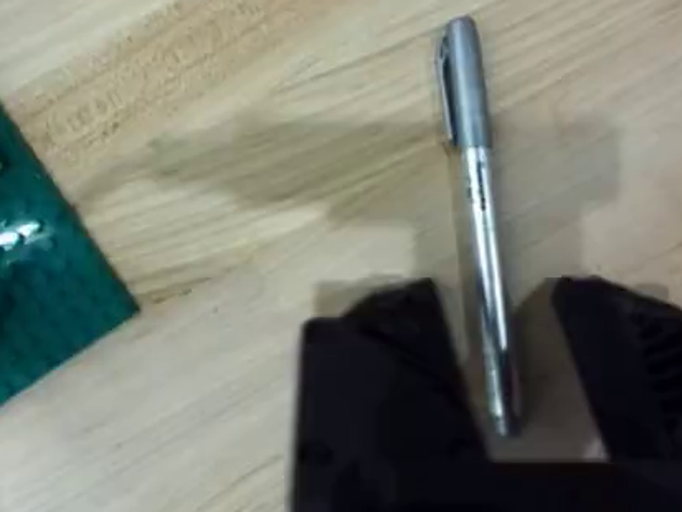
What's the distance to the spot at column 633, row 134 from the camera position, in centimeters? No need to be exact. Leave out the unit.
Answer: 21
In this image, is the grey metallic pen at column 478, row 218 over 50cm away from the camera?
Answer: no
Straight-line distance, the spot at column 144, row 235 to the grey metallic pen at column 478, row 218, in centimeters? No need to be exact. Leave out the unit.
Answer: 12
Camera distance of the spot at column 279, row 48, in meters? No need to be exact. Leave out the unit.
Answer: 0.21
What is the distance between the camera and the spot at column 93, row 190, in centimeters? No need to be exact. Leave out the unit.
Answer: 21
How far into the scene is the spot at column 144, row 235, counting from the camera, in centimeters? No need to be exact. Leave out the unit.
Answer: 21
